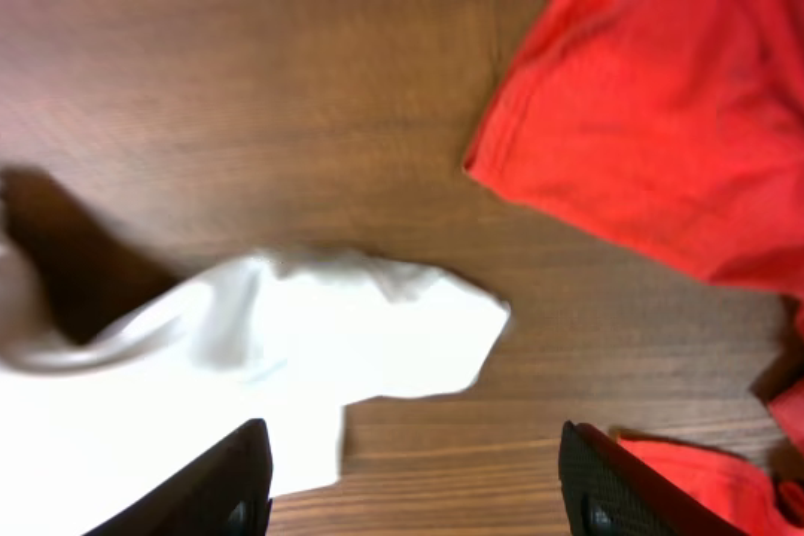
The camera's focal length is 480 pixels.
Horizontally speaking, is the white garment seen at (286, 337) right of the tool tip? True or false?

False

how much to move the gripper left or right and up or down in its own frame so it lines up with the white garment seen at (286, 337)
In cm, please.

To line the gripper up with the white garment seen at (286, 337) in its own frame, it should move 7.0 centimetres to the left and 6.1 centimetres down.

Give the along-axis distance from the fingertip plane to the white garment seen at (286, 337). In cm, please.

The along-axis distance from the fingertips to the white garment seen at (286, 337) works out to 13.2 centimetres.

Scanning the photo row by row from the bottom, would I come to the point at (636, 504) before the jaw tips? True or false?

True.

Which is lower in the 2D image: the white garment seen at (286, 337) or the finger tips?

In the 2D image, the finger tips appear lower than the white garment seen at (286, 337).

